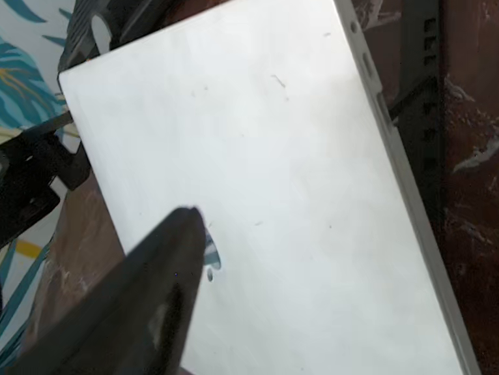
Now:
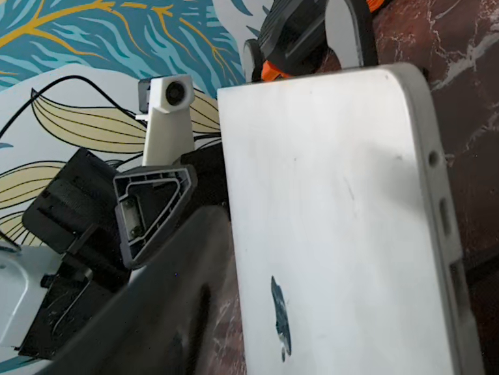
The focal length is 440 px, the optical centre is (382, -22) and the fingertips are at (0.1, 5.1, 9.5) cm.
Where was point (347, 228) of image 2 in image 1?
[280, 114]
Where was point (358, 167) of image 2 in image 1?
[287, 59]
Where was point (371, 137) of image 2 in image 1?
[298, 29]
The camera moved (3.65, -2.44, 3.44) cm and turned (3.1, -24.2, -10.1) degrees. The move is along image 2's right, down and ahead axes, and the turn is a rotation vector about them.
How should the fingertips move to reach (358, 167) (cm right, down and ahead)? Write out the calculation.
Same point in image 1: (287, 59)
Lens distortion: small
Corrected for the turn = (287, 59) rotated by (-3.1, 24.2, 10.1) degrees = (460, 82)
Shift in x = 460 − 358 = 102 px
Pixels from centre = 460 − 382 = 78 px
Depth = (focal length × move right − pixels from centre × move ahead) ÷ shift = (440 × 3.65 − 78 × 3.44) ÷ 102 = (1606 − 268.32) ÷ 102 = 1337.68 ÷ 102 = 13.1 cm
Right of the camera ≈ -0.7 cm
Down from the camera ≈ 5.2 cm
Offset = (right, down, depth) − fingertips = (-0.7, 5.2, 13.1) − (0.1, 5.1, 9.5) = (-0.8, 0.1, 3.6) cm
Would closing now pinch that exact spot? no
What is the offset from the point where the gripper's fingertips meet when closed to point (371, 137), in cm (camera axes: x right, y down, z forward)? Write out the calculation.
Same point in image 1: (298, 29)
Lens distortion: small, but non-square pixels can throw off triangulation
Depth ≈ 11.7 cm
Right of the camera ≈ -0.3 cm
Down from the camera ≈ 3.9 cm
Offset = (right, down, depth) − fingertips = (-0.3, 3.9, 11.7) − (0.1, 5.1, 9.5) = (-0.4, -1.2, 2.2) cm
Would closing now pinch that exact spot? no
